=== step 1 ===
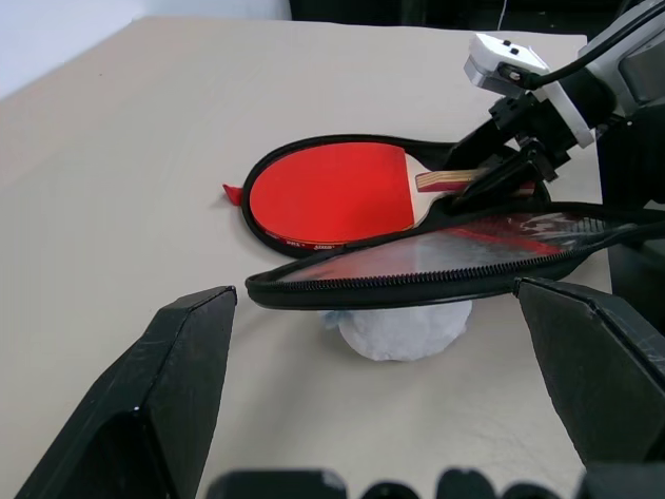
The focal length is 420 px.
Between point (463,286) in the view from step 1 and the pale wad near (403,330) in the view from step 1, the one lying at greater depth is the pale wad near (403,330) in the view from step 1.
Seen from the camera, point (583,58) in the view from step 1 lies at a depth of 24.9 cm.
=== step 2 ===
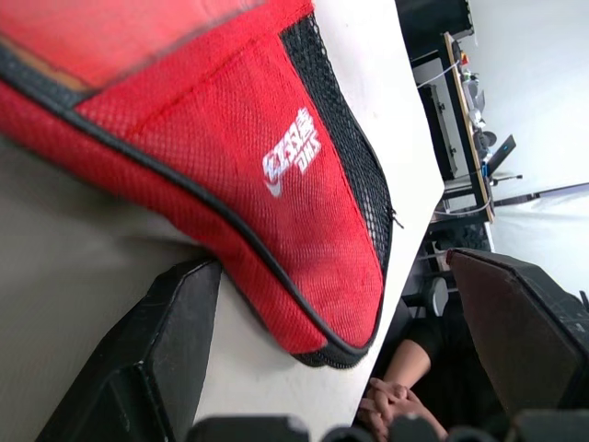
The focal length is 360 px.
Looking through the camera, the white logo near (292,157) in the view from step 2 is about 11.0 cm away.
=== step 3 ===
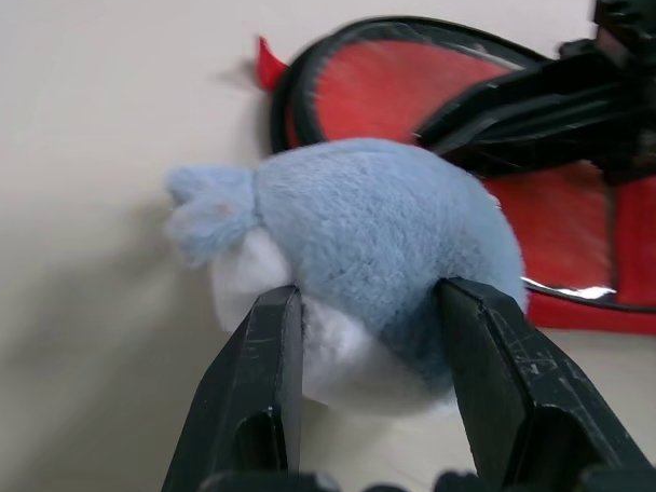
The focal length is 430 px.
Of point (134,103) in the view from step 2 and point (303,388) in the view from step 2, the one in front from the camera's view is point (134,103) in the view from step 2.
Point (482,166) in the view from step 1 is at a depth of 33.6 cm.
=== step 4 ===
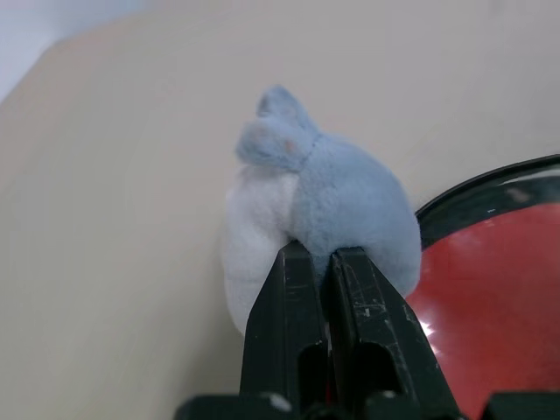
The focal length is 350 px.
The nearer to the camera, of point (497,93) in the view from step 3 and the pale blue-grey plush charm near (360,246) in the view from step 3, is the pale blue-grey plush charm near (360,246) in the view from step 3.
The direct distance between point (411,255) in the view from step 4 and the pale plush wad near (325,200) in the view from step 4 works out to 3.8 cm.
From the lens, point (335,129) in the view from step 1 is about 42.6 cm away.
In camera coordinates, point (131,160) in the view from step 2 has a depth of 6.5 cm.
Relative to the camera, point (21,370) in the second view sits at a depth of 6.6 cm.
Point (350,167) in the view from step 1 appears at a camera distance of 37.3 cm.
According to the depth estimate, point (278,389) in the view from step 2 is 12.3 cm from the camera.
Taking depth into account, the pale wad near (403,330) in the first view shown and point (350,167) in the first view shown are 19.1 cm apart.
